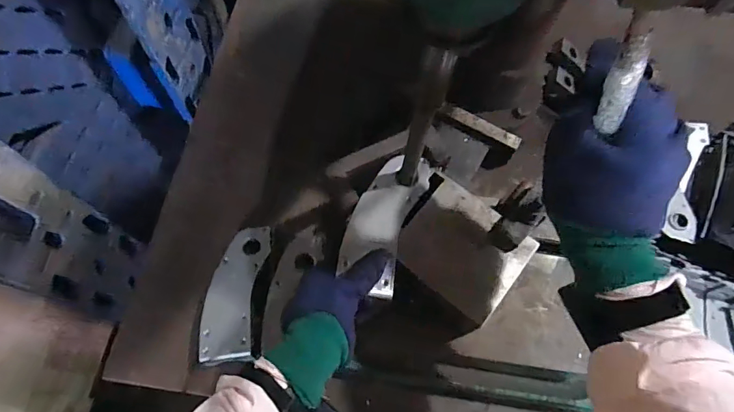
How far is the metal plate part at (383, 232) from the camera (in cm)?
48.6
